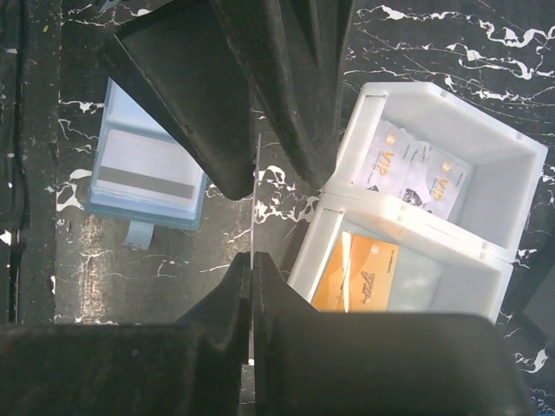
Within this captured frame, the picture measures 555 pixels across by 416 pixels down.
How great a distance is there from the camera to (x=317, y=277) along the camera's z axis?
0.342 m

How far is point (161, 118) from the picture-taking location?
0.141 m

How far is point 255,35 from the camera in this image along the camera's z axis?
3.75 inches

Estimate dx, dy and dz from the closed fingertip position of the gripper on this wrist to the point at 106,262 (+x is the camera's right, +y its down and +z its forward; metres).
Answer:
(-0.148, 0.029, 0.188)

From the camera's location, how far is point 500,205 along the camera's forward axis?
383 mm

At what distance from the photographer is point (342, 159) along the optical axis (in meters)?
0.366

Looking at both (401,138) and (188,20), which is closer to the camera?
(188,20)

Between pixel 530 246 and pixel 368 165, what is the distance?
9.13 inches

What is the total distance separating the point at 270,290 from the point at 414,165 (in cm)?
35.8

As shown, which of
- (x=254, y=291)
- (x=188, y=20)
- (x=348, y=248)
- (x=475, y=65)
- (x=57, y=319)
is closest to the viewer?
(x=254, y=291)

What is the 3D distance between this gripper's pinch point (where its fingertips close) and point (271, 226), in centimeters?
23.1

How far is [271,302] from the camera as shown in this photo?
9.1 centimetres

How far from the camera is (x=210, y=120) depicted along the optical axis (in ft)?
0.474

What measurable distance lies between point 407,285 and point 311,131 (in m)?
0.342

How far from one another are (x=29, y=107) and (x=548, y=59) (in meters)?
0.592

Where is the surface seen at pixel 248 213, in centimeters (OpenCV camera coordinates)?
(-2.9, 0.6, 37.4)

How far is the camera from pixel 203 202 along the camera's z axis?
0.361 meters

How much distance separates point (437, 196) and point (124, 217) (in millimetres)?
329

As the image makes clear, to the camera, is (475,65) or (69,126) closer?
(69,126)

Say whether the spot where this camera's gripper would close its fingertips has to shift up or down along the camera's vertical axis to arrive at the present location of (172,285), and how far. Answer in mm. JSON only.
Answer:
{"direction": "down", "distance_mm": 53}

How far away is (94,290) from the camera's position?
333 millimetres

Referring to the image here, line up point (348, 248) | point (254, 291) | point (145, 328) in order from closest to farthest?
point (145, 328)
point (254, 291)
point (348, 248)

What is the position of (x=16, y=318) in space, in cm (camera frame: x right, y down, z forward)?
(-23.2, 9.8, 31.9)

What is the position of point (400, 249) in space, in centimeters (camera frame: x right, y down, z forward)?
(13.2, 4.5, 41.2)

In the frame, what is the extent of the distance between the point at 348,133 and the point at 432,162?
11.8 cm

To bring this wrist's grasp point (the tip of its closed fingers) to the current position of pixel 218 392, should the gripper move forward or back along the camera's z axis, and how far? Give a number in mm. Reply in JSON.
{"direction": "back", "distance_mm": 97}
